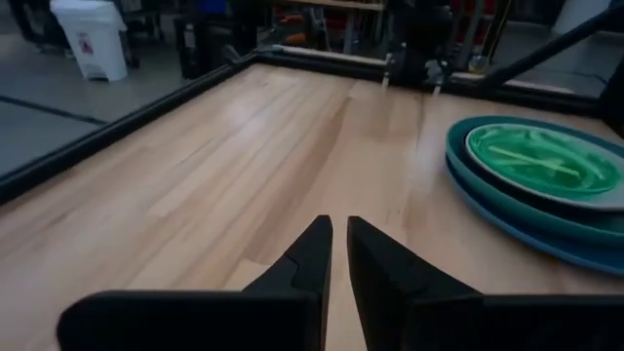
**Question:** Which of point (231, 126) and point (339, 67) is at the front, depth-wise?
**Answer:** Point (231, 126).

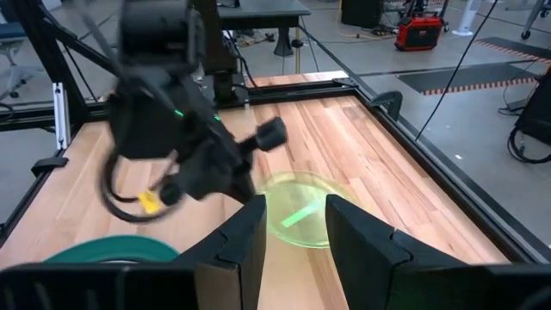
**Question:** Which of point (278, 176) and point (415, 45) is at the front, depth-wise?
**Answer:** Point (278, 176).

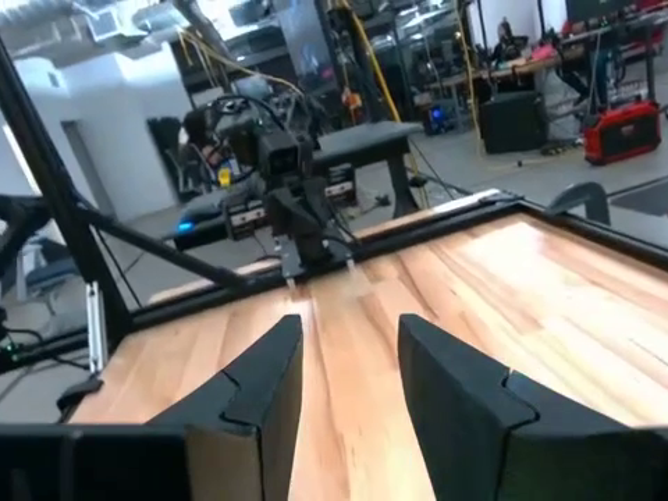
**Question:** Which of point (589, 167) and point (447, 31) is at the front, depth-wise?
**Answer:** Point (589, 167).

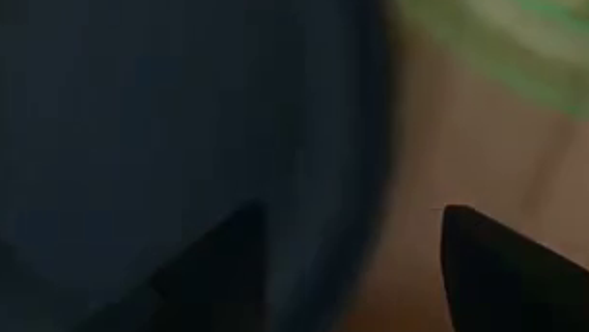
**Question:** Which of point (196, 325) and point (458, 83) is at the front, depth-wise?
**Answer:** Point (196, 325).

